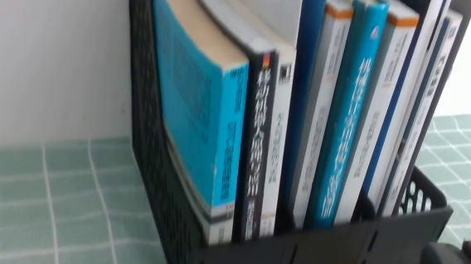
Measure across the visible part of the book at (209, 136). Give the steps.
Actual span ~ 18.2 cm
Edge pixels: (197, 3), (219, 242)
Apparent span = sqrt((219 - 197)**2 + (242 - 3)**2) = 240 px
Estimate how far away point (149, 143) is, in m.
0.539
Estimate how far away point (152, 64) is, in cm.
47.2
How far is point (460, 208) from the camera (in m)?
0.679
